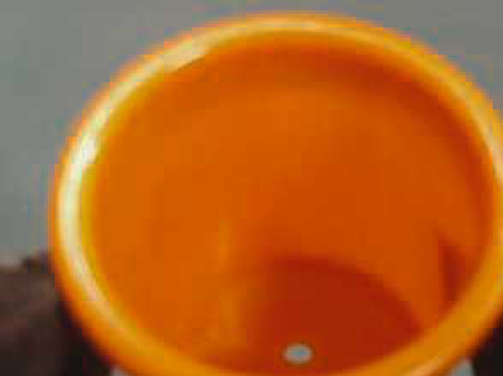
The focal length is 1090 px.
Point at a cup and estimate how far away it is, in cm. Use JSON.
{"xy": [291, 197], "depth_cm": 14.7}
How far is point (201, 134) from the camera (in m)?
0.14
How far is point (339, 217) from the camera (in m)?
0.15
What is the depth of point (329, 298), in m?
0.16
